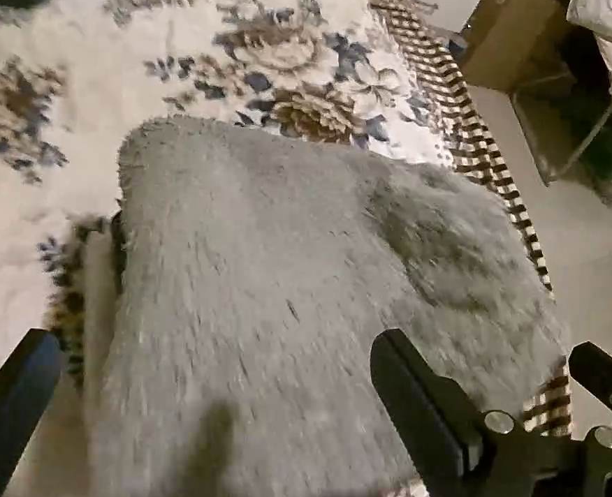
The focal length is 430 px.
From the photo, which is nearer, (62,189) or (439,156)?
(62,189)

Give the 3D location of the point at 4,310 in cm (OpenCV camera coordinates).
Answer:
(-30.6, 7.3, 36.0)

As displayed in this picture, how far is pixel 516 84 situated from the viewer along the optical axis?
164.7 cm

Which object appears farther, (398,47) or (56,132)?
(398,47)

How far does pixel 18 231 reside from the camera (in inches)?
15.61

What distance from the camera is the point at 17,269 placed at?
1.250 ft

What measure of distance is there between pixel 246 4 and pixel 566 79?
1.60m

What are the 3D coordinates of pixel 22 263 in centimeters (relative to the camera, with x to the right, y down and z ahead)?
(-30.1, 2.2, 38.6)

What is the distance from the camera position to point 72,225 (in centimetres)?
42.6

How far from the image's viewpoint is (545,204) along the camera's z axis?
1606 millimetres

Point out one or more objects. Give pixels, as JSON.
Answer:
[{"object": "pants", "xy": [281, 299]}]

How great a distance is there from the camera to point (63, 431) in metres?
0.34

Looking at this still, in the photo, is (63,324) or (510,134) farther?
(510,134)

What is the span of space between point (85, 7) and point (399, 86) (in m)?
0.58

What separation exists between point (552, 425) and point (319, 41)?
2.459ft

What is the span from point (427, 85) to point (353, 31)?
0.18 meters

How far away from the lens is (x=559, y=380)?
55.0cm

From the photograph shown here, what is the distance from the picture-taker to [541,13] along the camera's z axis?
4.208 feet
